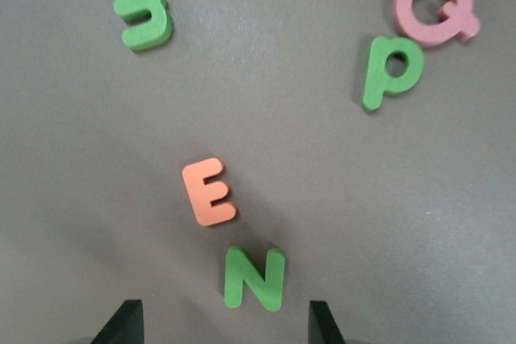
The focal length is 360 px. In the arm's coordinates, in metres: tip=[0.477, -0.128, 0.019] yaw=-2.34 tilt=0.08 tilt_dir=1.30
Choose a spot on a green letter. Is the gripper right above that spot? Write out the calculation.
Green letter: pixel (241, 270)
Where the gripper would land: (231, 305)
Offset right in the picture ~ 0.006 m
Offset up in the picture ~ 0.020 m
Picture right, in the arm's axes = (cos(yaw), sin(yaw)) = (cos(-2.34), sin(-2.34)) = (-0.696, -0.718)
Picture up, in the arm's axes = (-sin(yaw), cos(yaw)) = (0.718, -0.696)
Move = offset right * picture right + offset up * picture up = 0.006 * (-0.696, -0.718) + 0.020 * (0.718, -0.696) = (0.010, -0.018) m
New position = tip + move = (0.477, -0.128) + (0.010, -0.018) = (0.487, -0.146) m
Distance to move = sqrt(0.010**2 + (-0.018)**2) = 0.021 m
Lined up (within 0.02 m)? 0.021 >= 0.02, so no
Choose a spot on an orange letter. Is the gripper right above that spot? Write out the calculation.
Orange letter: pixel (202, 192)
Where the gripper would land: (231, 305)
Offset right in the picture ~ -0.012 m
Offset up in the picture ~ 0.059 m
Picture right, in the arm's axes = (cos(yaw), sin(yaw)) = (cos(-2.34), sin(-2.34)) = (-0.696, -0.718)
Picture up, in the arm's axes = (-sin(yaw), cos(yaw)) = (0.718, -0.696)
Move = offset right * picture right + offset up * picture up = -0.012 * (-0.696, -0.718) + 0.059 * (0.718, -0.696) = (0.051, -0.032) m
New position = tip + move = (0.477, -0.128) + (0.051, -0.032) = (0.528, -0.160) m
Distance to move = sqrt(0.051**2 + (-0.032)**2) = 0.060 m
Lined up (within 0.02 m)? 0.060 >= 0.02, so no
